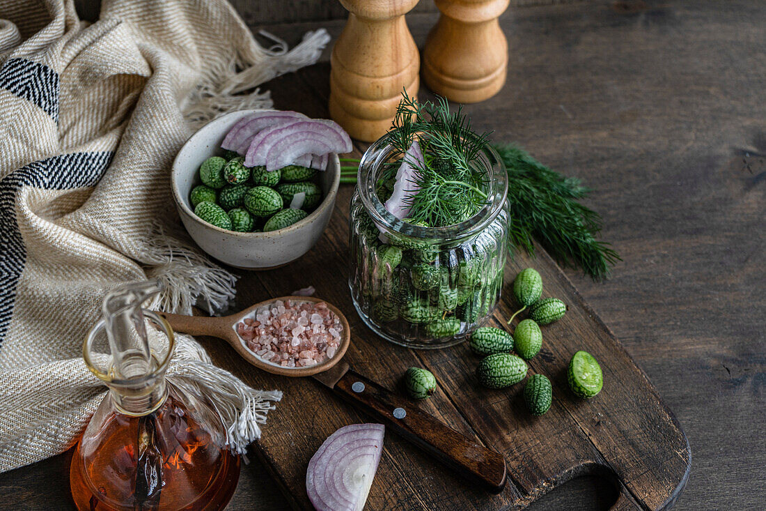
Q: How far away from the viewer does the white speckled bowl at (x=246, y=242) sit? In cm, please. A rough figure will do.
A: 66 cm.
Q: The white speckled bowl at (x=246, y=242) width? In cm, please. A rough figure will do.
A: 10 cm.
